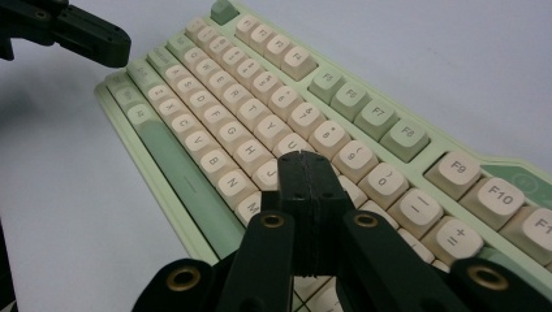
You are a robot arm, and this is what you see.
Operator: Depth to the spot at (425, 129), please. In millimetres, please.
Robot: About 142 mm.
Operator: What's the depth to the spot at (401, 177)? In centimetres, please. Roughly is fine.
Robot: About 13 cm.
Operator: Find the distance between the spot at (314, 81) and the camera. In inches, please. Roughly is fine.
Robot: About 7 in.
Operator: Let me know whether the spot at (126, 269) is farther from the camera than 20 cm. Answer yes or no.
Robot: No.
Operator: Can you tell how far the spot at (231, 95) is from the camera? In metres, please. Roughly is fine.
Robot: About 0.18 m.
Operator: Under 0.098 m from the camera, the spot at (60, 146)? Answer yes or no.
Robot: No.
